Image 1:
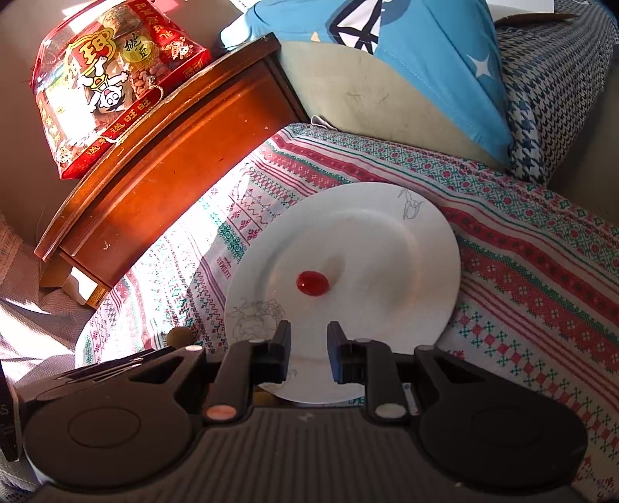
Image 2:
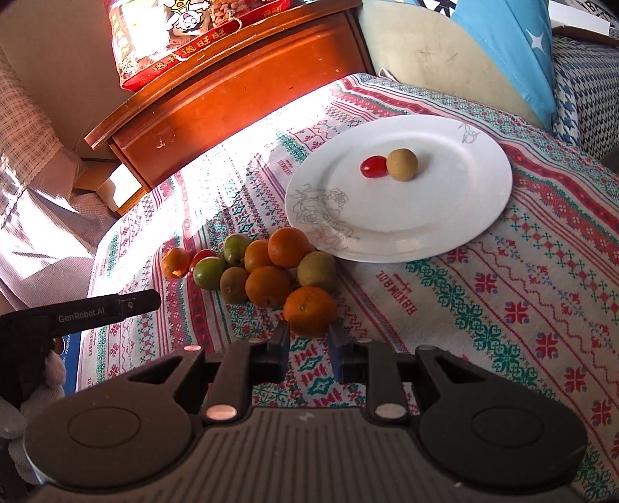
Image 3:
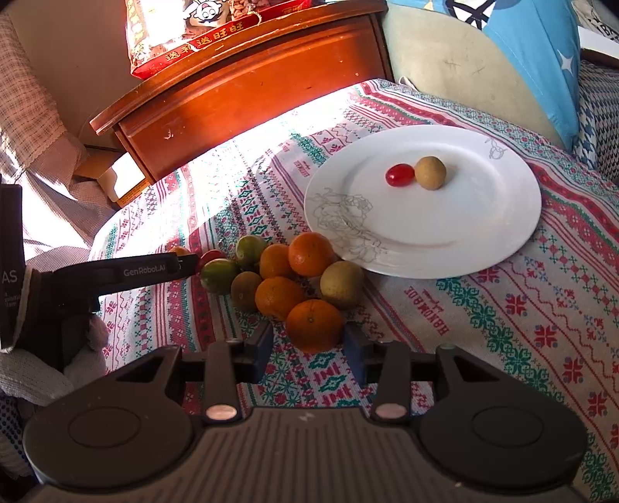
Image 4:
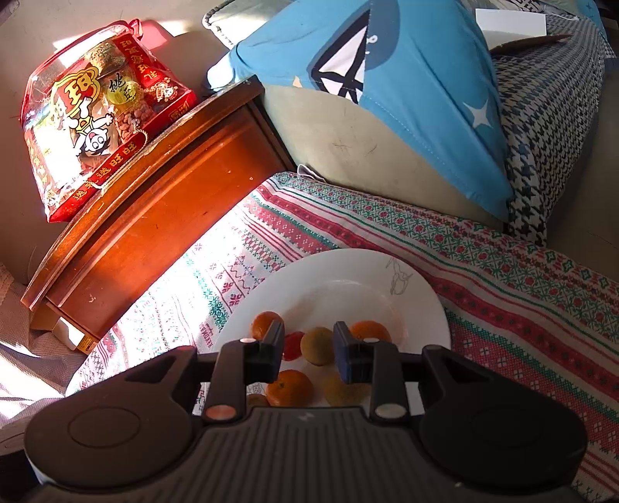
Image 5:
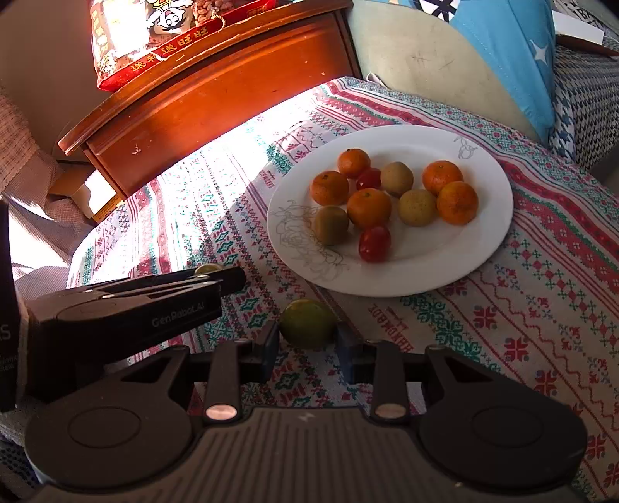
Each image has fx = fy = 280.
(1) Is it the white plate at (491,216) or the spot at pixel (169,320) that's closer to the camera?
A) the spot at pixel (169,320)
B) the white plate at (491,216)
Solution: A) the spot at pixel (169,320)
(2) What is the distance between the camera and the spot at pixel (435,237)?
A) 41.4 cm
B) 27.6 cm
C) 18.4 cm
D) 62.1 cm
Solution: C) 18.4 cm
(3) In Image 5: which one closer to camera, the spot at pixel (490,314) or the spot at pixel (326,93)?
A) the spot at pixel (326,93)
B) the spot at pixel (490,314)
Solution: B) the spot at pixel (490,314)
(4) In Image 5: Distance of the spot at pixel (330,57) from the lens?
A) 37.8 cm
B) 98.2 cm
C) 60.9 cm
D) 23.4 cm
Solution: A) 37.8 cm
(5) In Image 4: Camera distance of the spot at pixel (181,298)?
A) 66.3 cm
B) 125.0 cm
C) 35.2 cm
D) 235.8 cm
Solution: C) 35.2 cm
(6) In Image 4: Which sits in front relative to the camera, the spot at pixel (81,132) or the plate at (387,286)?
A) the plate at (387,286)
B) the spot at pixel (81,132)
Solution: A) the plate at (387,286)
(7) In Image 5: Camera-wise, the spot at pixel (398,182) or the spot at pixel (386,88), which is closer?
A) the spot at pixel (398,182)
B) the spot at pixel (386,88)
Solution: A) the spot at pixel (398,182)
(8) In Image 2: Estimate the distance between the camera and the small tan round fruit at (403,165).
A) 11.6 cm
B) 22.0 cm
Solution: B) 22.0 cm
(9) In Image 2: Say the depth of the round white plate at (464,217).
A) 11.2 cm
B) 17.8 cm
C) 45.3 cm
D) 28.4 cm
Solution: B) 17.8 cm
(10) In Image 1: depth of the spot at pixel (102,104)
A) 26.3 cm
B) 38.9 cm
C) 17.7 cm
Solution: B) 38.9 cm
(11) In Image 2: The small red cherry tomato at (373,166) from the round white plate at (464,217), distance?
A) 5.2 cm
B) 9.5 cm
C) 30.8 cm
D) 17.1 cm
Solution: B) 9.5 cm
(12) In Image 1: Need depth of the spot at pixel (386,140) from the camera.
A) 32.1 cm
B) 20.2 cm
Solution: A) 32.1 cm
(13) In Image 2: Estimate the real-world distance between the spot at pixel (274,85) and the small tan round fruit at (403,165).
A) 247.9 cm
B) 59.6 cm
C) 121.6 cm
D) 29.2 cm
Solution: D) 29.2 cm
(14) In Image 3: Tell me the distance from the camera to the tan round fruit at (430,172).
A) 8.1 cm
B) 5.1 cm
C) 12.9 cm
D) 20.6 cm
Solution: D) 20.6 cm
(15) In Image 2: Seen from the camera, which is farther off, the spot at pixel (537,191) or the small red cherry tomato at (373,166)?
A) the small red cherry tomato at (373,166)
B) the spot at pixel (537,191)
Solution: A) the small red cherry tomato at (373,166)
